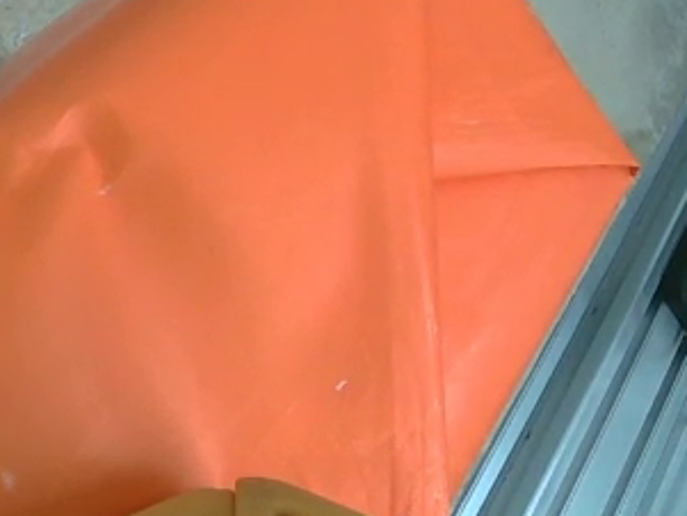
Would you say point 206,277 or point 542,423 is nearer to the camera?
point 206,277

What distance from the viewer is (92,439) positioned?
8.3 centimetres

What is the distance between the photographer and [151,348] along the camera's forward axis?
0.09 meters

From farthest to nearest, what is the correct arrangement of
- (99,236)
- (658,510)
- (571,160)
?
(658,510) > (571,160) > (99,236)

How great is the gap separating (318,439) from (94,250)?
0.03 metres

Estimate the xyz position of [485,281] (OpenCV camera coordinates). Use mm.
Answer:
(18, 3, 121)

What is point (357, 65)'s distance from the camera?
105 mm

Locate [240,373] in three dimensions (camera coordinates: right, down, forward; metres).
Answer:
(-0.011, 0.012, 0.094)

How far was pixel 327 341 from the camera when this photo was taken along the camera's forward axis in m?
0.10

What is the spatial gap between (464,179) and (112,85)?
0.167 ft

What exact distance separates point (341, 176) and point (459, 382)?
32 mm

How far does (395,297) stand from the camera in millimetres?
107

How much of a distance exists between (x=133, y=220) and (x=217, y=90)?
17mm

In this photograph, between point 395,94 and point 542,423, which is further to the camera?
point 542,423

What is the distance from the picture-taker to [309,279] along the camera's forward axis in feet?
0.33

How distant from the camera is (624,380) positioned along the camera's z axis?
410 millimetres

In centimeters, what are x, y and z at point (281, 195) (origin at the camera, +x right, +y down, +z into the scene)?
(-0.7, -0.7, 9.7)

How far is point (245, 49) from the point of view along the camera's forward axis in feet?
0.31

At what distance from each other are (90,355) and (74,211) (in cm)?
1.4

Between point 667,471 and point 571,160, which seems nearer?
point 571,160

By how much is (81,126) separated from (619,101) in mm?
373

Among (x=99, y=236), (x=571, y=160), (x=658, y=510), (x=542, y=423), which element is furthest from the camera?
(x=658, y=510)

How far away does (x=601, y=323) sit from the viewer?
1.327 ft
